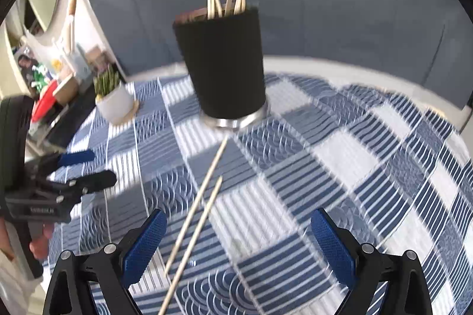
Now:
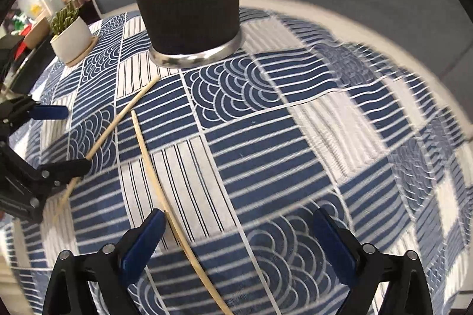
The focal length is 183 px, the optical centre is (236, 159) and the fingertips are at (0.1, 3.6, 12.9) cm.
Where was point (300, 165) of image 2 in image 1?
[323, 185]
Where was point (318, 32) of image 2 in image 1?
[319, 86]
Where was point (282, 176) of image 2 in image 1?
[314, 194]
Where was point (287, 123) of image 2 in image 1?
[311, 159]
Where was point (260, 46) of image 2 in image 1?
[283, 107]
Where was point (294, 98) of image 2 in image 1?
[312, 141]
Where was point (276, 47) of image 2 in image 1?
[293, 106]
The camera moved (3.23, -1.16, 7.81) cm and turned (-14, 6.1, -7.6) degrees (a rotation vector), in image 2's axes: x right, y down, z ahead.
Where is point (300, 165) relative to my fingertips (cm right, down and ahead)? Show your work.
Match in image 1: (323, 185)
Lens distortion: too large to triangulate
Depth ≈ 12.6 cm
Right of the camera ≈ 4.6 cm
Down from the camera ≈ 0.4 cm
Offset = (right, down, depth) - fingertips = (4.6, 0.4, 12.6) - (0.1, 3.6, 12.9) = (4.5, -3.2, -0.3) cm
Between the fingers? no
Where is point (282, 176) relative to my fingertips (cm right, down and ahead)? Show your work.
Match in image 1: (314, 194)
Lens distortion: too large to triangulate
Depth ≈ 12.4 cm
Right of the camera = (x - centre x) × depth / focal length = (282 - 236) × 12.4 / 183 = 3.1 cm
Down from the camera = (y - centre y) × depth / focal length = (176 - 159) × 12.4 / 183 = 1.2 cm
Offset = (right, down, depth) - fingertips = (3.1, 1.2, 12.4) - (0.1, 3.6, 12.9) = (3.0, -2.4, -0.5) cm
Between the fingers? no
